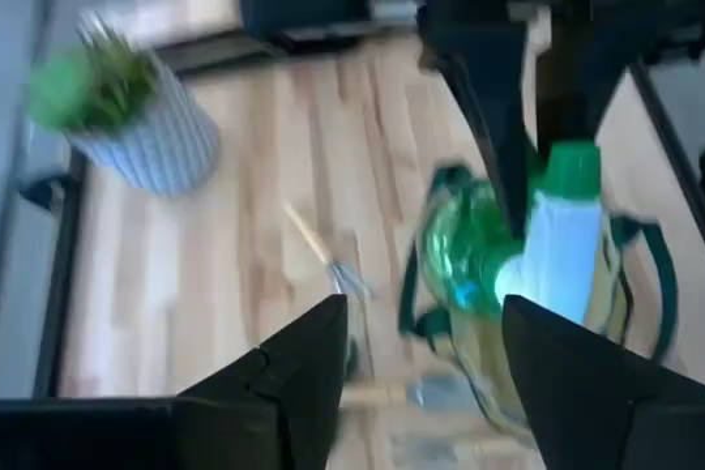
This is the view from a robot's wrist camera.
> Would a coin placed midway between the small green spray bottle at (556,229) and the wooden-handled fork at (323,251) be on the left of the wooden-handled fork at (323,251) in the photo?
no
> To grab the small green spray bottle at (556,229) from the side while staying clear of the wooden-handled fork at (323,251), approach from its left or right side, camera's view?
right
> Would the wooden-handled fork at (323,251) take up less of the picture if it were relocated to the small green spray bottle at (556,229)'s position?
no
